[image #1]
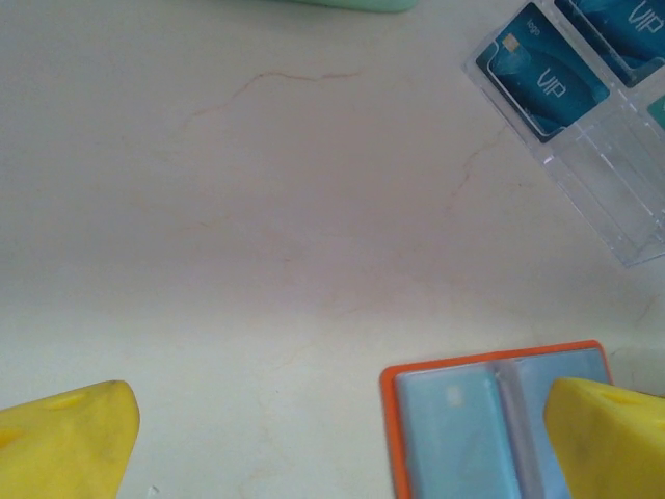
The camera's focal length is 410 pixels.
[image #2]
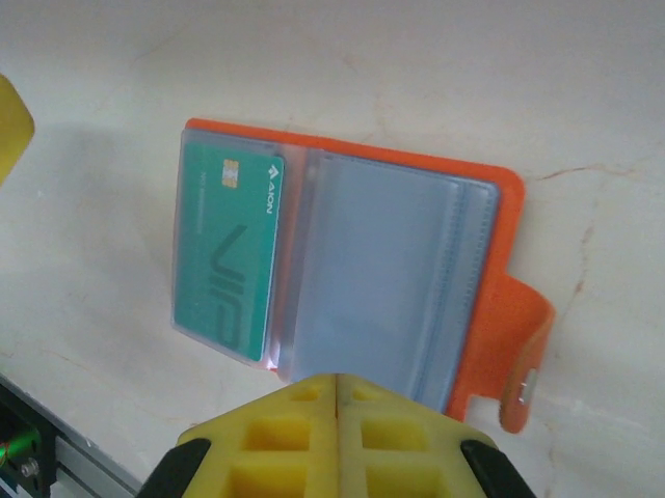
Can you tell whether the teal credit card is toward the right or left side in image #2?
left
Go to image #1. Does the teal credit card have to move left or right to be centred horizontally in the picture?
left
